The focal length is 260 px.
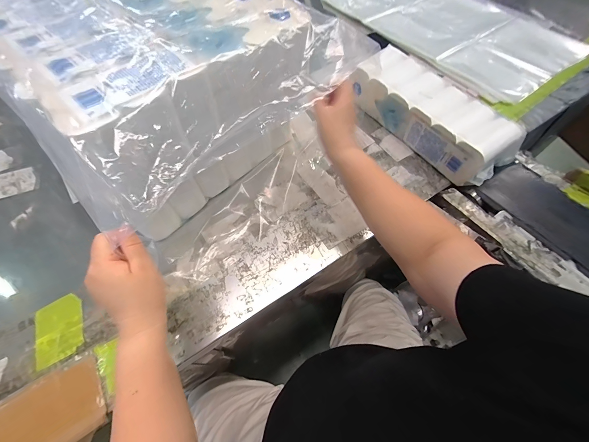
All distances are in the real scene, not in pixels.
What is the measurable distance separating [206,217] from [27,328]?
1.100 feet

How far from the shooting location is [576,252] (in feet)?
1.520

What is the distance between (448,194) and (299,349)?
891 millimetres

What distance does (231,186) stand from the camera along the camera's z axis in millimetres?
560

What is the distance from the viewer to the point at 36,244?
503 millimetres

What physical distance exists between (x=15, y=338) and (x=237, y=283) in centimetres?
36.3

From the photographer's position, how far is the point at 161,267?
46.0 centimetres

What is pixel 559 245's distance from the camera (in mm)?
474

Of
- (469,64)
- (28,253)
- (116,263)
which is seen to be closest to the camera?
(116,263)

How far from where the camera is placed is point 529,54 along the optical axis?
0.799 meters

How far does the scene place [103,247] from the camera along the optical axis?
280 mm

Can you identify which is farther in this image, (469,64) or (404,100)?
(469,64)

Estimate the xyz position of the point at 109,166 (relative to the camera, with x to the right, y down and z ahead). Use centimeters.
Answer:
(-19.2, -5.7, 27.1)

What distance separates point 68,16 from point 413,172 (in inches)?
26.19

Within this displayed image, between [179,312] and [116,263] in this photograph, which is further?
[179,312]

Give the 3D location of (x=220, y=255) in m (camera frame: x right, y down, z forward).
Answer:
(-0.137, 0.063, 0.479)

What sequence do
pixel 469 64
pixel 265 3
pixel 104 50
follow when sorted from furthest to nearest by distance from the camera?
1. pixel 469 64
2. pixel 265 3
3. pixel 104 50

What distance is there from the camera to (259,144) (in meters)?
0.553

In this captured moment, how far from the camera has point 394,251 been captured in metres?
0.392

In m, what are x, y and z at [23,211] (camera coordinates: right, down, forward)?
(-0.562, -0.021, 0.539)

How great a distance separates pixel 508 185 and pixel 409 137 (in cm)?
22.4

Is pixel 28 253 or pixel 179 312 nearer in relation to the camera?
pixel 179 312

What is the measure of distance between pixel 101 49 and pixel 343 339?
0.687 m
